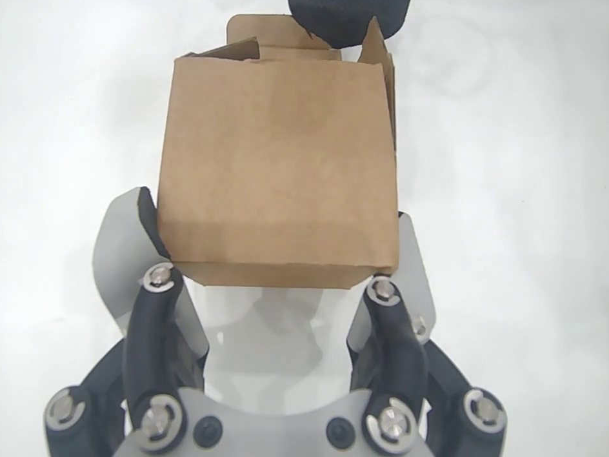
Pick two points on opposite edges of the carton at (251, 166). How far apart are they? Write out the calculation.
Physical size: about 8.0 cm
Edge pixels: (161, 163), (396, 171)
Apparent size = sqrt((396 - 161)^2 + (171 - 163)^2) = 235 px
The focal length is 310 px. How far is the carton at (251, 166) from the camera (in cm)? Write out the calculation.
Depth = focal length * physical size / apparent size = 310 * 8.0 / 235 = 10.6 cm
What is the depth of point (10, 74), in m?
0.217
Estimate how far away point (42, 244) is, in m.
0.180
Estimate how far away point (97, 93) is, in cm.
21.1
